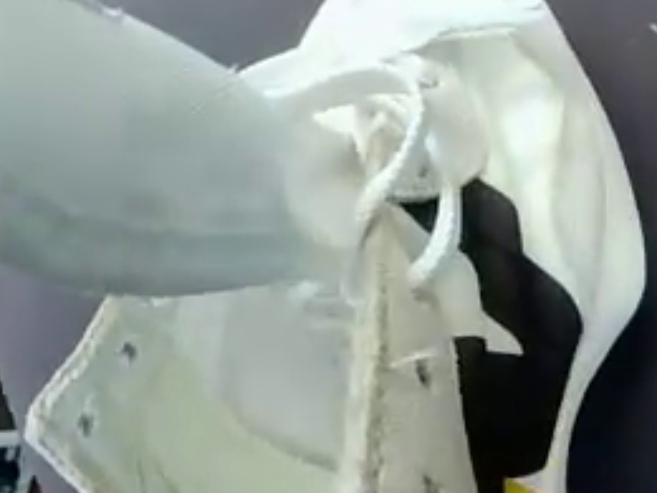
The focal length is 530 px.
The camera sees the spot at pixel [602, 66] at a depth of 17.8 centimetres.
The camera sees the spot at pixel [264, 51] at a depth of 28.0 centimetres.
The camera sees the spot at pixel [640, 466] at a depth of 15.1 centimetres.
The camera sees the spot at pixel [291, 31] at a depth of 27.1 centimetres.
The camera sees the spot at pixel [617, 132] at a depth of 17.2 centimetres.
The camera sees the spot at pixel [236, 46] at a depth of 29.5 centimetres.
